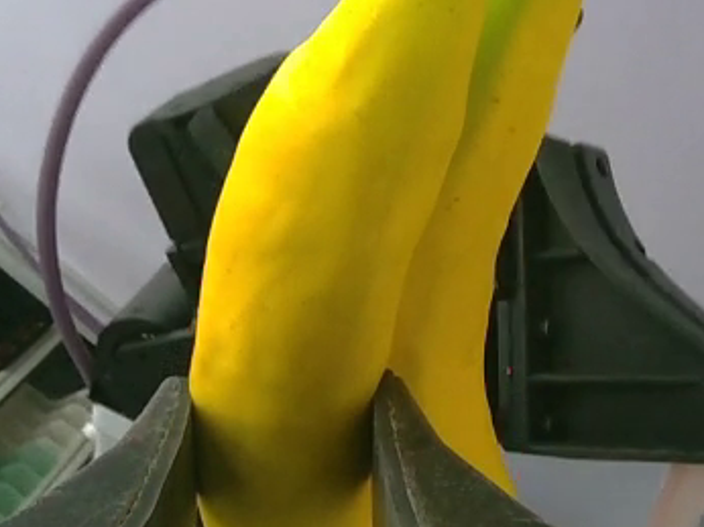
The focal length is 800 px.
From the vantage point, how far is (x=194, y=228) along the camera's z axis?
12.19 inches

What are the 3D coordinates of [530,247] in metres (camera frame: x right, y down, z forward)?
(0.055, -0.005, 0.248)

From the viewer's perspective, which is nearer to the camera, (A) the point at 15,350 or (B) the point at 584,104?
(B) the point at 584,104

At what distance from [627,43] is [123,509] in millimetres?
533

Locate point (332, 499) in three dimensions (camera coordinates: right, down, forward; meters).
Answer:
(-0.002, 0.026, 0.087)

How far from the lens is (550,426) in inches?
9.97

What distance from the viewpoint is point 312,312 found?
11.8cm

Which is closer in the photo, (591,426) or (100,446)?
(591,426)

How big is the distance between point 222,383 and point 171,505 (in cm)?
3.9

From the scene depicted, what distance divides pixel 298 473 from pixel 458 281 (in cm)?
6.3

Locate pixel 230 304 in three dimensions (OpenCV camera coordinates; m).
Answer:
(-0.018, 0.006, 0.120)

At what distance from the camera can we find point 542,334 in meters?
0.25

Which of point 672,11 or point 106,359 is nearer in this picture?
point 106,359

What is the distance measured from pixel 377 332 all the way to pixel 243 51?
54.7 cm

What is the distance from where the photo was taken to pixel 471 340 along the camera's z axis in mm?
155

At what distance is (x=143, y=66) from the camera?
666mm

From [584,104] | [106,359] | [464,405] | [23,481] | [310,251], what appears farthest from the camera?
[23,481]

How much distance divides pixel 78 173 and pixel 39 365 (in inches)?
73.24

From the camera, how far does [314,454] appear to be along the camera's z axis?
0.332 feet

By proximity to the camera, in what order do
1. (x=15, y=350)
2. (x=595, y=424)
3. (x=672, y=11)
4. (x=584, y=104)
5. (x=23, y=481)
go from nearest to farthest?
(x=595, y=424) → (x=672, y=11) → (x=584, y=104) → (x=23, y=481) → (x=15, y=350)

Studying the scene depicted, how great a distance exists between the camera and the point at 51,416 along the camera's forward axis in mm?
2290

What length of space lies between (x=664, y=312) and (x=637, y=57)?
361mm

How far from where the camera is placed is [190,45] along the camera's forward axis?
0.65 metres
